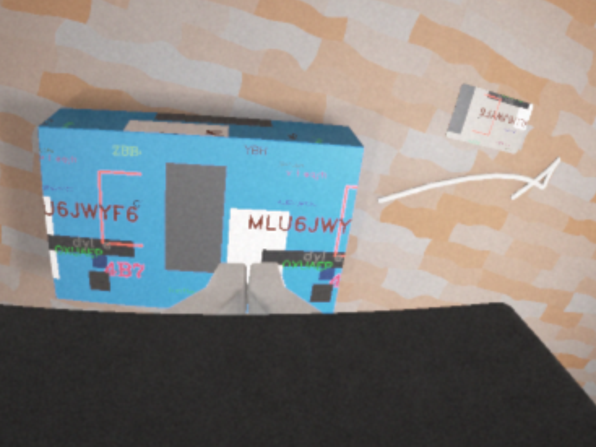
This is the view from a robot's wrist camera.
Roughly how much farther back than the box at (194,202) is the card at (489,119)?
0.059 m
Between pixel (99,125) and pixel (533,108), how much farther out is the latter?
0.089 m
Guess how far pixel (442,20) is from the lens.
0.403 m
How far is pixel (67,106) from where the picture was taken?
0.398 m
